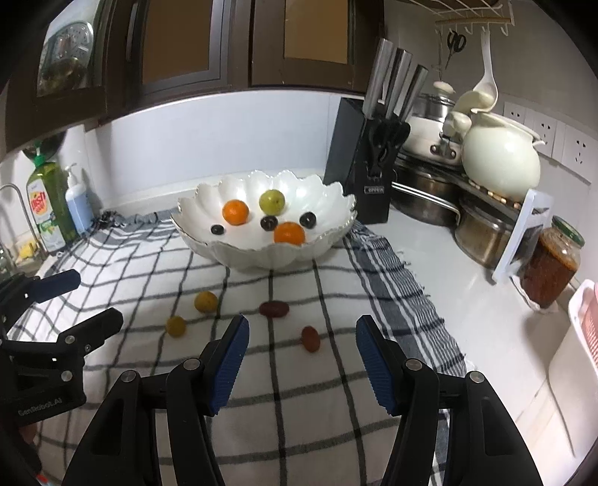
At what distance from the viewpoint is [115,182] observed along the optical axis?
1.302 feet

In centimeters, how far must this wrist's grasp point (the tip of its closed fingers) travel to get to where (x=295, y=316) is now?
12.3

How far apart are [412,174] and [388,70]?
23.6cm

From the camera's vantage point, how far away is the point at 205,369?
7.3cm

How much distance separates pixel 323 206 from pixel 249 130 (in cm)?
24.2

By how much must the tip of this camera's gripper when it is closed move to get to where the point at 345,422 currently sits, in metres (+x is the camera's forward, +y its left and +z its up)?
(0.024, -0.035, -0.100)

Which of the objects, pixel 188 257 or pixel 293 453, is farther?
pixel 188 257

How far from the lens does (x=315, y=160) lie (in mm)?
518

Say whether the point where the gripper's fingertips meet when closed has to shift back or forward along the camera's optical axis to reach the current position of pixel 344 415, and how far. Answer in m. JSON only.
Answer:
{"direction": "forward", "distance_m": 0.030}

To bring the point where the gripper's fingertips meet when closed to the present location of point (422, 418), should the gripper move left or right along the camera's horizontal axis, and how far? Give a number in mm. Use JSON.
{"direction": "right", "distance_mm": 34}

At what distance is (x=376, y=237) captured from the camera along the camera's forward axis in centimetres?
36.5

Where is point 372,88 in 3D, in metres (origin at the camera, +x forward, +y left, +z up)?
(0.254, -0.101, 0.243)

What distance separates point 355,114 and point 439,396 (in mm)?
379

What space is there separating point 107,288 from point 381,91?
20.01 inches

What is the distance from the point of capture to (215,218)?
394mm

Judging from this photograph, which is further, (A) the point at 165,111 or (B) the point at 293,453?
(A) the point at 165,111

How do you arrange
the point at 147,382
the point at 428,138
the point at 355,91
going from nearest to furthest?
the point at 147,382 < the point at 428,138 < the point at 355,91

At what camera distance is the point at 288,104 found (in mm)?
424

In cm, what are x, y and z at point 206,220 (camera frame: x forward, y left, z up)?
(37.7, 16.9, 6.5)

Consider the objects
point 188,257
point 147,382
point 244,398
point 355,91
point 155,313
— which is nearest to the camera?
point 147,382

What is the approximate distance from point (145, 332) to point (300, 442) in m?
0.203

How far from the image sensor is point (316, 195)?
0.425m

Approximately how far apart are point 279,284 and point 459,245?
351mm

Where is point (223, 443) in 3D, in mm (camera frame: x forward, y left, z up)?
(132, 64, -149)

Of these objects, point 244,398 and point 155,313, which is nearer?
point 244,398

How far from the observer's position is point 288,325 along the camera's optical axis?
0.238 metres

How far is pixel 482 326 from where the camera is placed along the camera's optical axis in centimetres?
22.5
